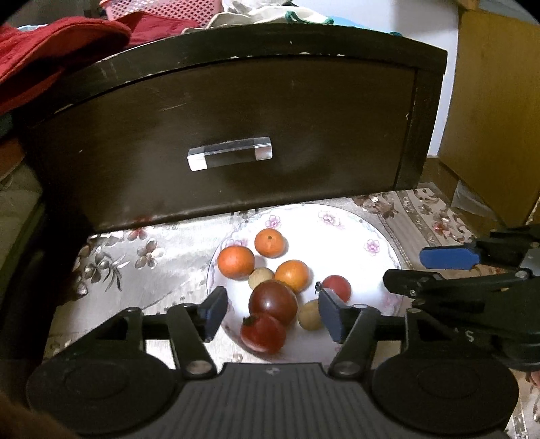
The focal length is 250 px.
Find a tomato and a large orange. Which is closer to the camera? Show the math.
Tomato: pixel (263, 334), depth ≈ 16.1 cm
Large orange: pixel (293, 272), depth ≈ 21.7 cm
Comparison: 16.1 < 21.7
Closer: tomato
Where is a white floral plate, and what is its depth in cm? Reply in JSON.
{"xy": [332, 239], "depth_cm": 26.8}
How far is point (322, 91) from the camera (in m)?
0.227
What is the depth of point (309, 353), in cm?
18.5
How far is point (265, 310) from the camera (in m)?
0.187
